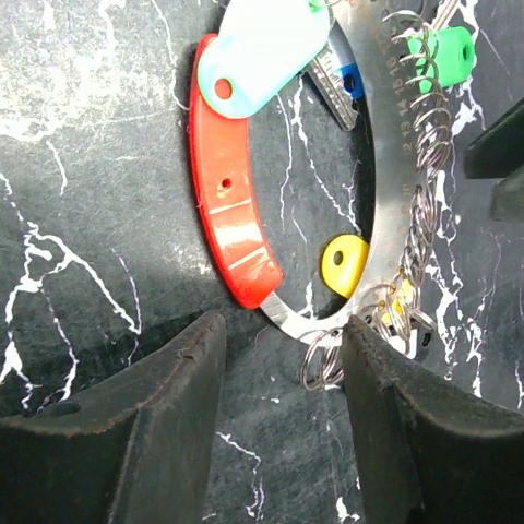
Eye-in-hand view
Prompt: Taking x to grow rightward, would the offset dx = x_object - x_centre for the yellow key at pixel (346, 250) be positive or negative?
Response: positive

Prompt: If the image were rotated a full 360 degrees, which side would the yellow key at pixel (346, 250) be on, left or right?
Response: right

Prompt: Using screen coordinates where y increases downward, is the dy needed to move a cursor from the silver key at pixel (324, 75) to the yellow key at pixel (346, 250) negative or positive?
Response: positive

Prompt: In a coordinate system for this image where y increases upward, would the yellow key at pixel (346, 250) get a lower y value than the silver key at pixel (324, 75)?
Response: yes

